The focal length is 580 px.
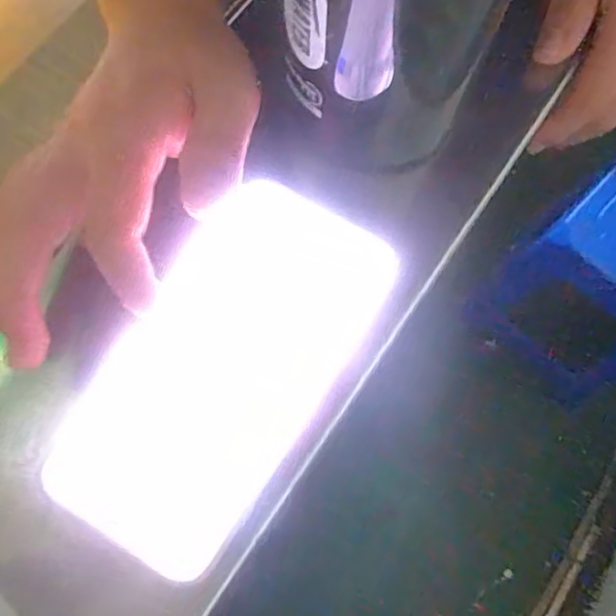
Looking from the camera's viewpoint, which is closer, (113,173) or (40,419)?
(113,173)

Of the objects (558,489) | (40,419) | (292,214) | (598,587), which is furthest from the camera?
(558,489)

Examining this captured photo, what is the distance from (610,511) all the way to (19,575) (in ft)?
4.306

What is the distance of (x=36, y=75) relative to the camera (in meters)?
0.331

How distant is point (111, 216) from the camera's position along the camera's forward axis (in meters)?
0.220

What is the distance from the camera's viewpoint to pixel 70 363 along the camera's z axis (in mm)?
237

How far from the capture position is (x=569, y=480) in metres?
1.315

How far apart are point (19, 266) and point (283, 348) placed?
4.41 inches

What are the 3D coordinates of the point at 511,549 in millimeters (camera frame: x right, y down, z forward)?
(452, 535, 1295)

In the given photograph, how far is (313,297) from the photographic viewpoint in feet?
0.897

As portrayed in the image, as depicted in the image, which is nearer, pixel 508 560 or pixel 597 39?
pixel 597 39

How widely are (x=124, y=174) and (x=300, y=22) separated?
0.284 ft

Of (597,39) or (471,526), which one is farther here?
(471,526)

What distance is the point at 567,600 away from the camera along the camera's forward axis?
1194 mm

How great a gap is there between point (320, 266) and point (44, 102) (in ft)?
0.631

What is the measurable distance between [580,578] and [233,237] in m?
1.262

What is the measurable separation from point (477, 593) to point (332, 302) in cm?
122.1

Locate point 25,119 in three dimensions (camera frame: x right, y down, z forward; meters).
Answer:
(-0.158, -0.105, 0.325)

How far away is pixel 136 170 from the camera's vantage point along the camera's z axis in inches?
8.66

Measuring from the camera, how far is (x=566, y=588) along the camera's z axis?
121.0 cm

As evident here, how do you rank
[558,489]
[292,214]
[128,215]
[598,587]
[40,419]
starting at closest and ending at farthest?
[128,215] → [40,419] → [292,214] → [598,587] → [558,489]

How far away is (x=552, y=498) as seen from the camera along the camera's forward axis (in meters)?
1.304

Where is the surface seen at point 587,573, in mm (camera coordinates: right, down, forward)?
(578, 549, 1207)
